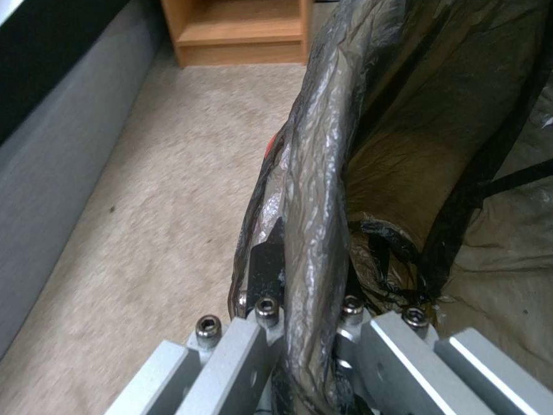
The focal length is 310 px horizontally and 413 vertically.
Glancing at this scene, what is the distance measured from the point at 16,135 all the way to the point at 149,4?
0.600 metres

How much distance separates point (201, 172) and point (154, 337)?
334 millimetres

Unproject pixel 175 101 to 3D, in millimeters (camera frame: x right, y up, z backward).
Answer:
(-316, 247, -936)

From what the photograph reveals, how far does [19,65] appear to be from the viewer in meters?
0.561

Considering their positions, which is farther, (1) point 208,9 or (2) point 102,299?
(1) point 208,9

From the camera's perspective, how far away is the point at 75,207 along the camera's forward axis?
72.5 cm

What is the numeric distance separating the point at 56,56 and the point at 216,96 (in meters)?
0.411

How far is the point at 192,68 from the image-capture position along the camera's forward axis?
1.008 metres

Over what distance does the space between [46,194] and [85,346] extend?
0.877ft

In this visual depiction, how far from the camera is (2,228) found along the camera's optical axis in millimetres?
547

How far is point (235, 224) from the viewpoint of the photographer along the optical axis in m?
0.684

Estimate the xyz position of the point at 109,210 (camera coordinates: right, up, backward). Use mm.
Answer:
(-419, -5, -746)

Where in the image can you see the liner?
[317, 190]

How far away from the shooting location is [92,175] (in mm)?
778

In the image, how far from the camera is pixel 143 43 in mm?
993

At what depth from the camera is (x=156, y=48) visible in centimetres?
107.4

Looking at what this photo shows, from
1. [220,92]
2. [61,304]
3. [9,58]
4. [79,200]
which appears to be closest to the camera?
[9,58]

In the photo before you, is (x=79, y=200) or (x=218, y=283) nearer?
(x=218, y=283)
